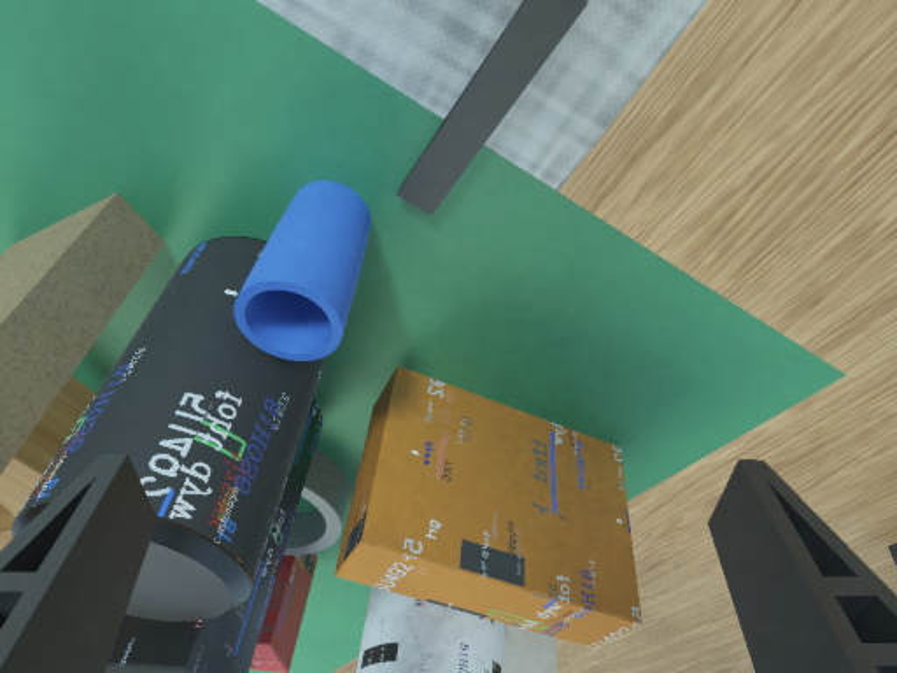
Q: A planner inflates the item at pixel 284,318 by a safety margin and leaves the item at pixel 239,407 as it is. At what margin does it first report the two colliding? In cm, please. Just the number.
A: 0.5
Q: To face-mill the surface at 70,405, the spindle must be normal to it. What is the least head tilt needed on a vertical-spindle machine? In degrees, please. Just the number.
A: 90
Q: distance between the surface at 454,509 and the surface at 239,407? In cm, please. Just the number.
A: 10.0
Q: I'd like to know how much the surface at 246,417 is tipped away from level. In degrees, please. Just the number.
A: 90
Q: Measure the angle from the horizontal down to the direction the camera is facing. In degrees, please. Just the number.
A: 45
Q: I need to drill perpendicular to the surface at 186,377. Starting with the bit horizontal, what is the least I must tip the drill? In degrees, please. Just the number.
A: 0
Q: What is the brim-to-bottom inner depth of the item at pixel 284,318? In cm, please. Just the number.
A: 5.6
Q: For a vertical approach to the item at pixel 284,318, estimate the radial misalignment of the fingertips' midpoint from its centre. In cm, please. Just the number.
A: 6.5
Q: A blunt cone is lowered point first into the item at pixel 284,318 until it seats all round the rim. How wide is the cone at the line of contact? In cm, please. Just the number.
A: 2.7
